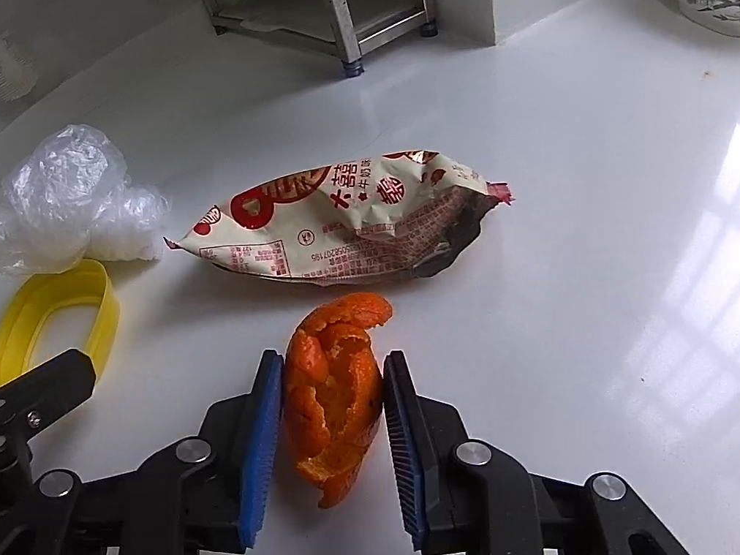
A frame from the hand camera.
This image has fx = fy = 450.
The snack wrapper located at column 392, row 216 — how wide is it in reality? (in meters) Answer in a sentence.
The real width of the snack wrapper located at column 392, row 216 is roughly 0.042 m.

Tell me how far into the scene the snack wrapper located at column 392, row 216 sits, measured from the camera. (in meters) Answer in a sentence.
The distance between the lens and the snack wrapper located at column 392, row 216 is 0.154 m.

